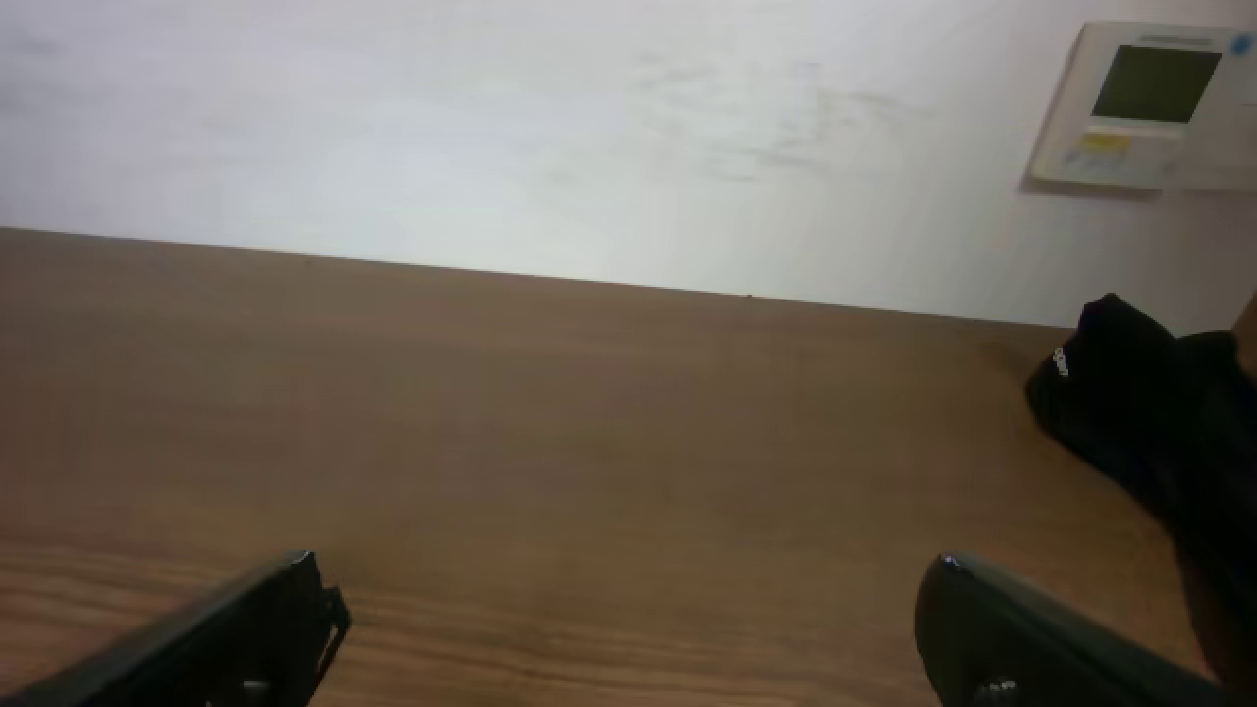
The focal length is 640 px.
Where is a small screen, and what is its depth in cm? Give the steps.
Pixel: (1144, 108)
Endpoints: (1104, 80), (1206, 87)
Size in the image = √((1206 − 1104)² + (87 − 80)²) = 102 px
True size ≈ 8.0 cm
Distance from the camera = focal length × true size / size in the image = 640 × 8.0 / 102 = 50.2 cm
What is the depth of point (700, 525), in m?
0.35
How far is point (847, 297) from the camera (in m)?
0.63
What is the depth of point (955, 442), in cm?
44.3
